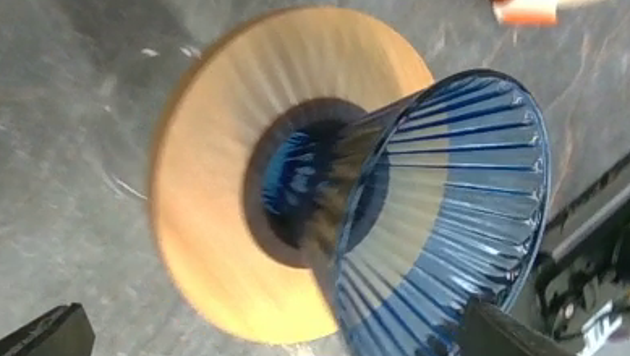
which one closer to camera, the spot at pixel (530,222) or the spot at pixel (25,212)?

the spot at pixel (530,222)

What's the distance to the spot at pixel (340,47) from the camera position?

23.8 cm

Distance of the spot at pixel (553,248) from the lens?

56.6 cm

What depth does the camera see the spot at pixel (65,180) at?

34.3 cm

From the camera, how far is the spot at pixel (509,172)?

22.8 cm

dist the spot at pixel (340,47) to the spot at pixel (224,301)?

9.4 cm

how far away is the spot at pixel (224,301) from the camera in this shot

23.6 cm

Length of the straight line joining the spot at pixel (509,172) and the spot at pixel (553,248)?

36.6 cm

